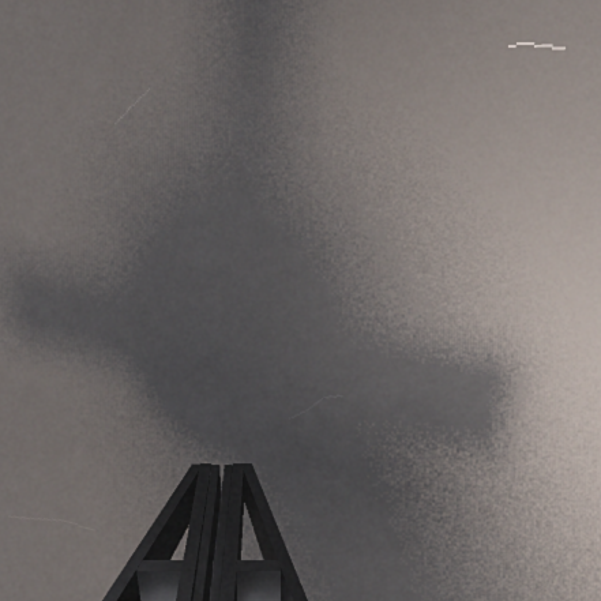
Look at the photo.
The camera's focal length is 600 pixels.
is it lined up with the spot at pixel column 33, row 510 within 1 in or not
no

What is the full left/right, up/down, forward/back move of the jaws toward the spot at pixel column 525, row 112? No need to be exact. Reply in plain English.
To get to the spot at pixel column 525, row 112: 2 in to the right, 3 in up and 1 in forward.

Give the end-effector-frame move to the spot at pixel column 47, row 18, all three parts. No need to be exact. Reply in plain English.
Roughly 2 in to the left, 3 in up and 3 in forward.

Would a 1.1 in advance of the TCP along its approach vector fall short of the spot at pixel column 33, row 510?
yes

